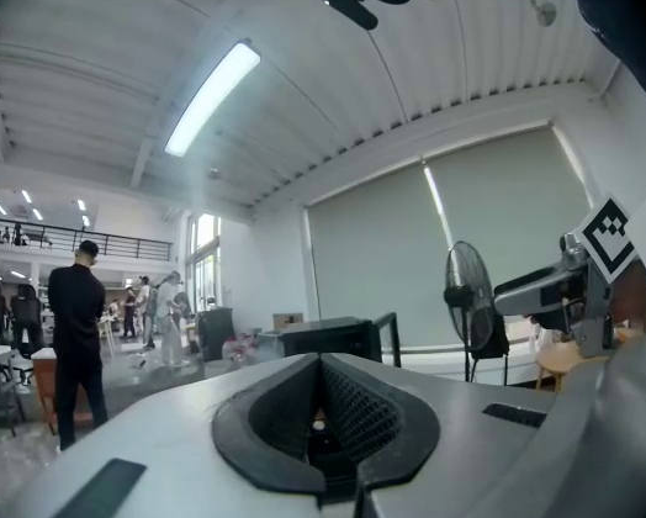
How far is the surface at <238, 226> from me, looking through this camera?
The surface at <238, 226> sits about 138.8 in away.
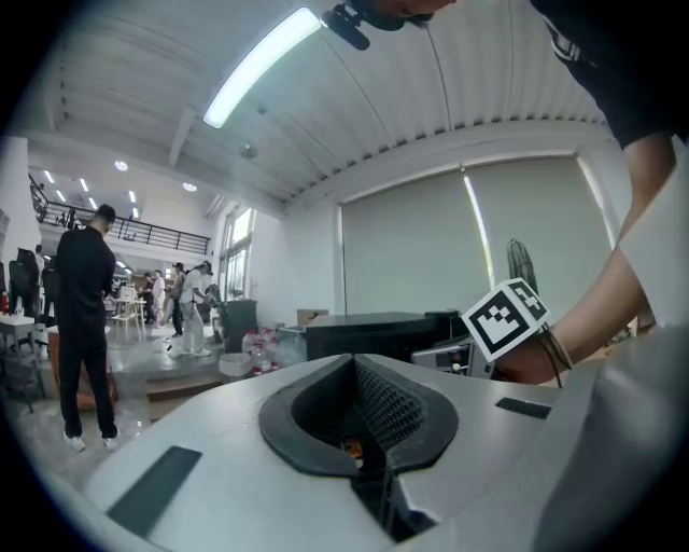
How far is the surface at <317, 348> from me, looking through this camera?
The surface at <317, 348> sits about 13.6 in away.
